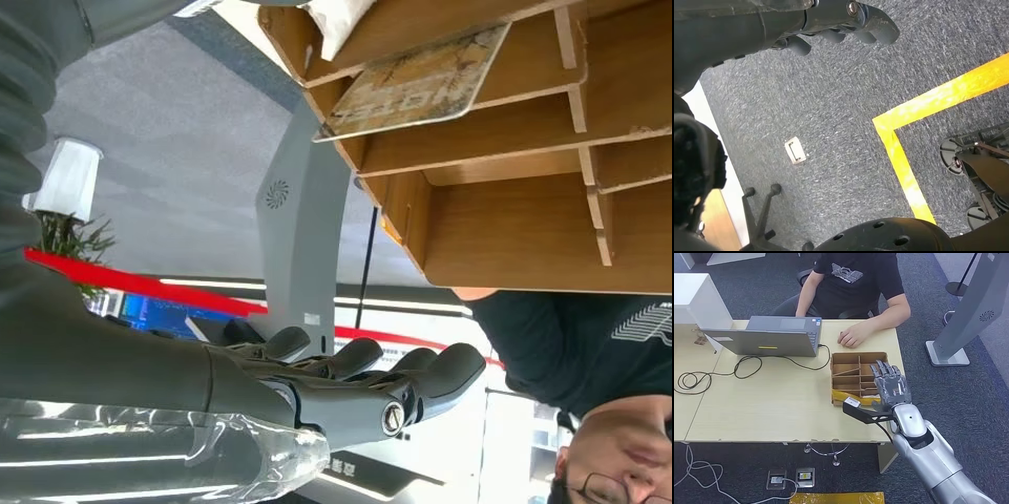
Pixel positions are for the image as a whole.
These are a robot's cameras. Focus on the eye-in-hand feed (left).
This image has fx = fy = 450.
Prompt: Point (488, 313) closer than point (643, 209)? Write 1 for yes and 0 for no.
Response: 0

Prompt: What's the spatial distance between point (253, 335) and point (303, 204), in inches? Roughly is fine. Leave out the unit.
Response: 16

Prompt: what depth is point (303, 204) at
[inches] Roughly is fine. Leave out the unit.
Response: 53

Prompt: I need to know: is point (253, 335) nearer the camera than point (661, 423) is? Write 1 for yes and 0 for no.
Response: 0

Prompt: Which is nearest the camera out of point (654, 127) and point (479, 205)?
Response: point (654, 127)

